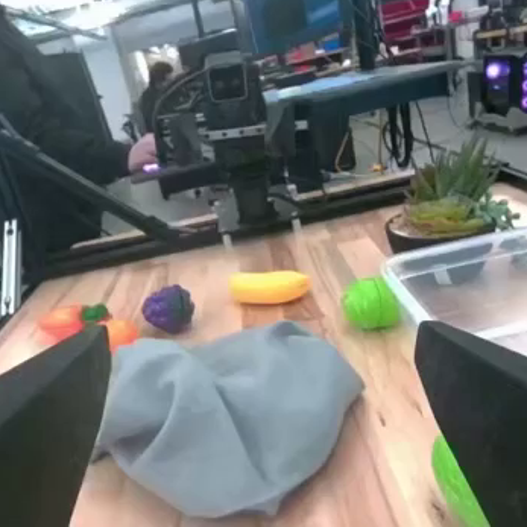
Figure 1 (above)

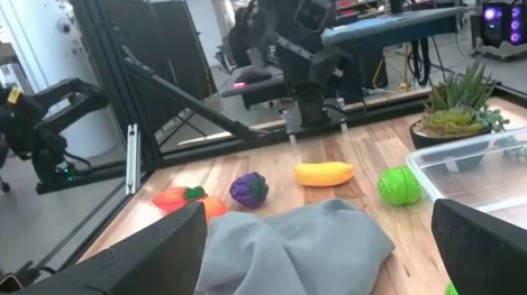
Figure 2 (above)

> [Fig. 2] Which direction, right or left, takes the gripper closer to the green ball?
right
